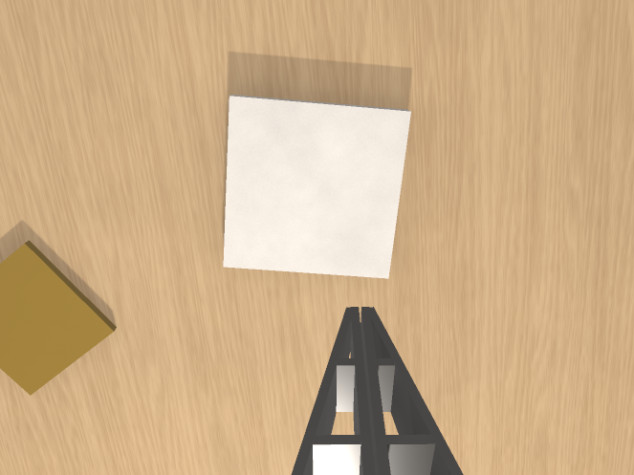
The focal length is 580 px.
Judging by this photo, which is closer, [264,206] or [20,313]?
[264,206]

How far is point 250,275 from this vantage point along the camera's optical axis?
1.233 feet

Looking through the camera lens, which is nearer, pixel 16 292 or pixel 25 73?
pixel 25 73

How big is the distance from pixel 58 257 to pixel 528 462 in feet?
1.184

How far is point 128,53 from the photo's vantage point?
0.331 meters

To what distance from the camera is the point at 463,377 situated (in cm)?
40.4

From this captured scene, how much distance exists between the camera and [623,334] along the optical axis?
0.396 meters

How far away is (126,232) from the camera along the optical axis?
365 millimetres

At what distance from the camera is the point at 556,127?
0.350 m

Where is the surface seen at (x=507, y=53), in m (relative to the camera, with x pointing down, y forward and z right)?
(-0.107, 0.336, 0.110)

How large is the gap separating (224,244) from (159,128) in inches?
3.10

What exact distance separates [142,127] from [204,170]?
4.4 cm

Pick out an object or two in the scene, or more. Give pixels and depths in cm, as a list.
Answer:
- tile [313,185]: 34.8 cm

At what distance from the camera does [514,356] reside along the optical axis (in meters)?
0.400

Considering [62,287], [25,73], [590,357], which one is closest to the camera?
[25,73]

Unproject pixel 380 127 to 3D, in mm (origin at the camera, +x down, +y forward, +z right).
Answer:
(-64, 338, 37)

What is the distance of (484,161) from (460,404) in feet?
0.574

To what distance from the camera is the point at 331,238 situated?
359 millimetres
